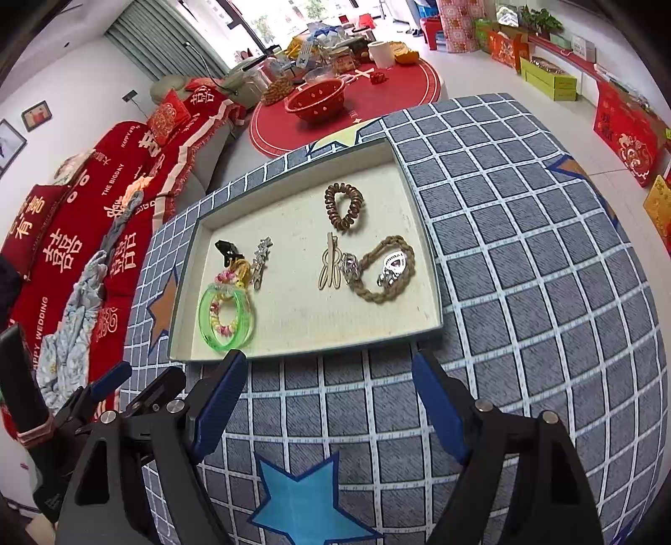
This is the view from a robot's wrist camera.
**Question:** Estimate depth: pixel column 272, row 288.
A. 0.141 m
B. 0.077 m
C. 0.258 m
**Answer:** C

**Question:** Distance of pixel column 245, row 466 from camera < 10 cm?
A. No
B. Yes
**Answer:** A

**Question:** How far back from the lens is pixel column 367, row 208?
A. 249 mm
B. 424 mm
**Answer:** A

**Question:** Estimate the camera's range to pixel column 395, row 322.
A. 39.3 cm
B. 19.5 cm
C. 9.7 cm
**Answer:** B

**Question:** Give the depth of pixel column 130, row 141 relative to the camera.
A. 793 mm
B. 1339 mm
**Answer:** B

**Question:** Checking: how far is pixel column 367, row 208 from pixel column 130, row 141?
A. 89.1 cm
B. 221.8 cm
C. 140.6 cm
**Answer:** B

